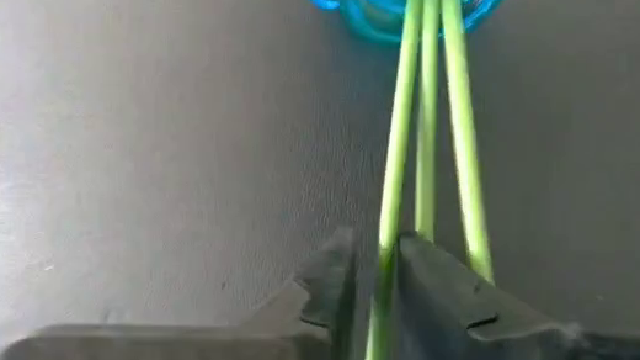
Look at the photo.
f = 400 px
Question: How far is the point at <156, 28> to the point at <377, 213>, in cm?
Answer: 12.0

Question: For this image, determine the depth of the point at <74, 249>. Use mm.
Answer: 146

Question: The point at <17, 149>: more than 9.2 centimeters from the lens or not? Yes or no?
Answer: yes

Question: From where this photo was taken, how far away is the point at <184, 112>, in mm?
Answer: 155

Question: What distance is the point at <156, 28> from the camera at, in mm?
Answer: 169

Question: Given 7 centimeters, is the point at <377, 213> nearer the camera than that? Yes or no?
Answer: no

